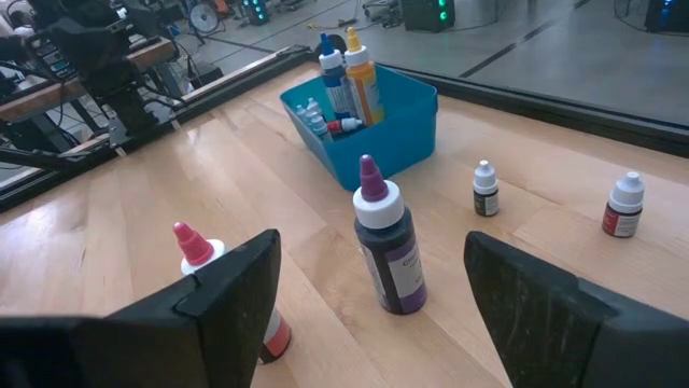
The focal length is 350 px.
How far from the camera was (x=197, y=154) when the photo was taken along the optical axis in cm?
54.8

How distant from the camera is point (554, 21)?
2.605 meters

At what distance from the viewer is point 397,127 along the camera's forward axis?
330 mm

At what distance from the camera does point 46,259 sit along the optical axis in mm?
431

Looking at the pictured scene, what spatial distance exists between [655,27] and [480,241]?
9.406 feet

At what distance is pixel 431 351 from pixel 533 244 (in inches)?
4.37

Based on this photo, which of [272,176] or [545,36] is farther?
[545,36]

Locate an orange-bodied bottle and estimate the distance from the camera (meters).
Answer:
(360, 66), 0.406 meters

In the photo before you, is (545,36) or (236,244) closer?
(236,244)

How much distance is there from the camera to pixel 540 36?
2.474m

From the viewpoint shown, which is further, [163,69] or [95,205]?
[163,69]

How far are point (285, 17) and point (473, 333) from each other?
4903 millimetres

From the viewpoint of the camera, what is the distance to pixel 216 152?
53.4 centimetres

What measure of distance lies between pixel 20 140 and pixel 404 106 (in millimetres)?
2030

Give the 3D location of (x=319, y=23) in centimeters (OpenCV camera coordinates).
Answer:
(-30.4, -202.8, 412.4)

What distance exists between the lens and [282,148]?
481mm

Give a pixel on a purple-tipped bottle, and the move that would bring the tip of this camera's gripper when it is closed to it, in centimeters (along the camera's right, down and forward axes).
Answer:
(387, 243), offset (1.3, 0.9, 8.6)

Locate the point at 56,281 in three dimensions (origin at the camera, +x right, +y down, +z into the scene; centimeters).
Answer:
(-32.4, 9.9, 38.7)

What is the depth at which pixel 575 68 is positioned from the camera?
6.586 ft
